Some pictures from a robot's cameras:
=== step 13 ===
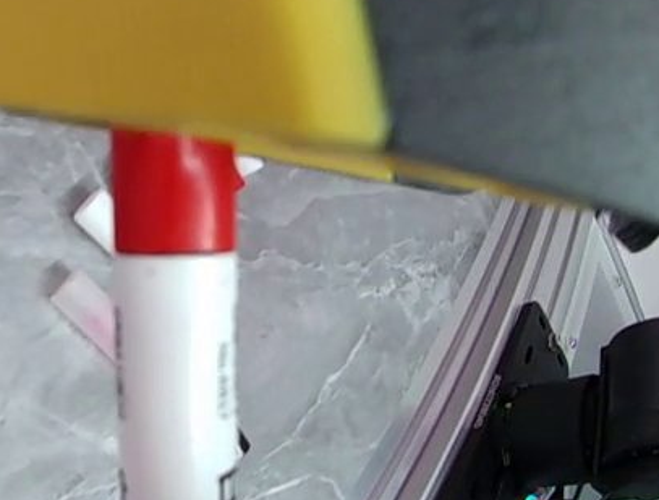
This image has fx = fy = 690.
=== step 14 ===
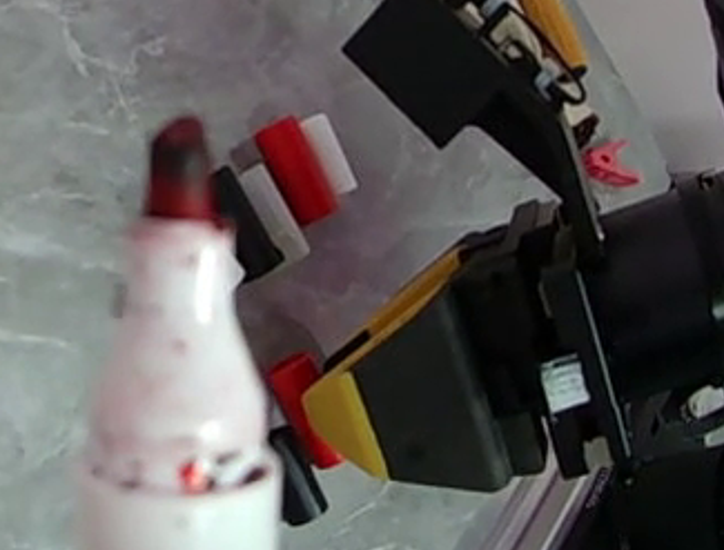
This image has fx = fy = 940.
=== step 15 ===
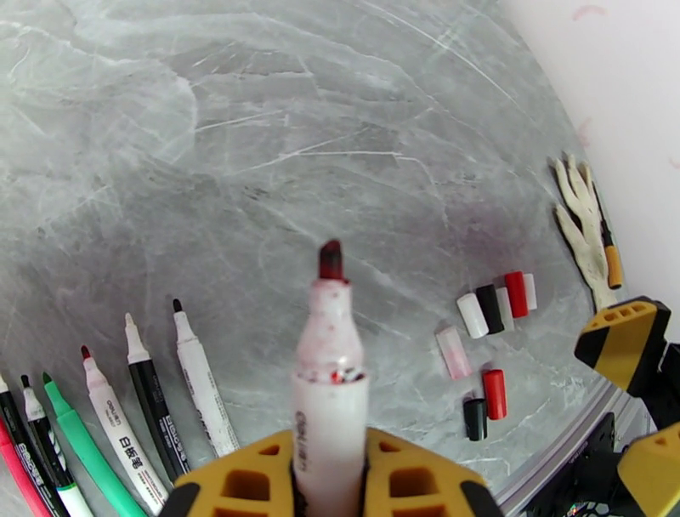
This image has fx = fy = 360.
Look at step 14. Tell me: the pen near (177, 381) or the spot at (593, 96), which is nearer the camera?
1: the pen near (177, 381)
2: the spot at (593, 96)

1: the pen near (177, 381)

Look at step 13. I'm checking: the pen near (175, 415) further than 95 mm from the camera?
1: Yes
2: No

2: No

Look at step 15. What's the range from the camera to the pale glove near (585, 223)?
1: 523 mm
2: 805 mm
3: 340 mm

3: 340 mm

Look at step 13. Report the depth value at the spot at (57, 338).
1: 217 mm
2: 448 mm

1: 217 mm

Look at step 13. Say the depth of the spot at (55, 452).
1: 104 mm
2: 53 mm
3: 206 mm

3: 206 mm

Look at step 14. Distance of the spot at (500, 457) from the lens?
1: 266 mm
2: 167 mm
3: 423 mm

1: 266 mm

